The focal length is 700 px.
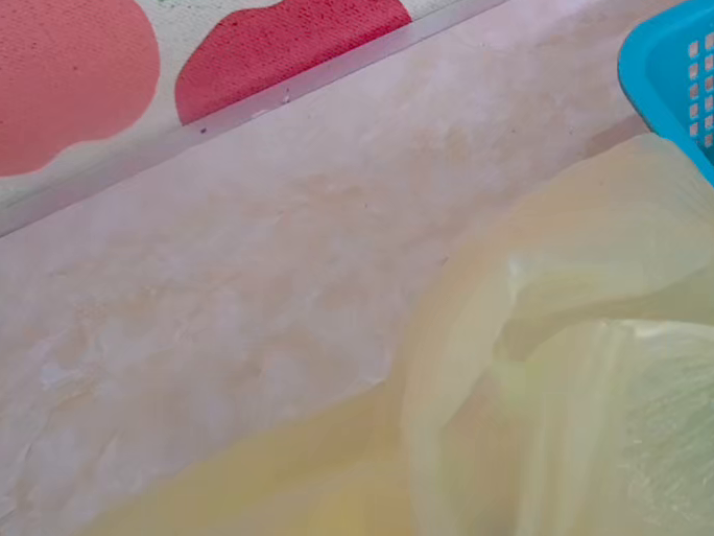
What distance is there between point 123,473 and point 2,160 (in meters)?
0.23

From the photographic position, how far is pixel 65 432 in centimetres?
44.5

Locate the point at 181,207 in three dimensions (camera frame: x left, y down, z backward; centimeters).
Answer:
(11.0, -4.1, -49.1)

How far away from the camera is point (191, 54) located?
504 millimetres

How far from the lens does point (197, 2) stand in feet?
1.56

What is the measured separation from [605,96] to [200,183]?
276 millimetres

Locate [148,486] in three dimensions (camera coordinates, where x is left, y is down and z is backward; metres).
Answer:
(0.104, 0.104, -0.418)

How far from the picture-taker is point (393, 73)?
49.2 centimetres

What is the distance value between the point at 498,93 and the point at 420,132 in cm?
5.9

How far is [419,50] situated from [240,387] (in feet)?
0.80

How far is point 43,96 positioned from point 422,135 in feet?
0.81

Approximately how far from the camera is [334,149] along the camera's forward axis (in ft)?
1.57

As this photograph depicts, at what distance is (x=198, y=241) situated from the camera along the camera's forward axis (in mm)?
475

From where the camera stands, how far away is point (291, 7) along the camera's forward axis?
497 mm

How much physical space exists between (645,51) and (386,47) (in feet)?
0.79

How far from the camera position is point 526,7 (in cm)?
48.4

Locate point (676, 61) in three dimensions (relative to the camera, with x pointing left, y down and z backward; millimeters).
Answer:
(-167, -101, -333)

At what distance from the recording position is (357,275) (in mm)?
434
